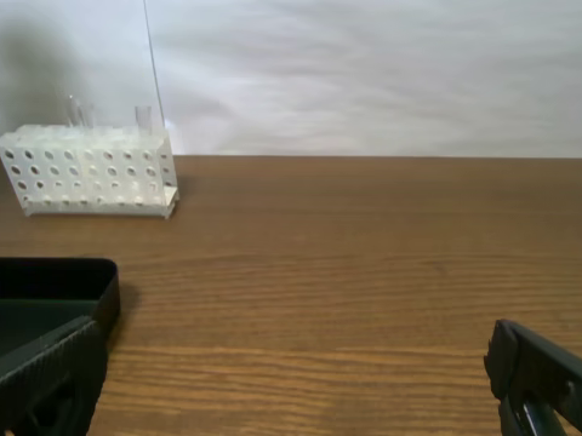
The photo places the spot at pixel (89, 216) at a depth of 48.6 cm.
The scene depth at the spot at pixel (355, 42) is 55.2 cm.
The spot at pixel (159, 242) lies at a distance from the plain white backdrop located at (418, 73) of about 42.8 cm.
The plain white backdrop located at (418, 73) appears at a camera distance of 57.2 cm.
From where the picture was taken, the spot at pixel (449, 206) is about 50.4 cm away.
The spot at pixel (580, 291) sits 37.0 cm from the camera.
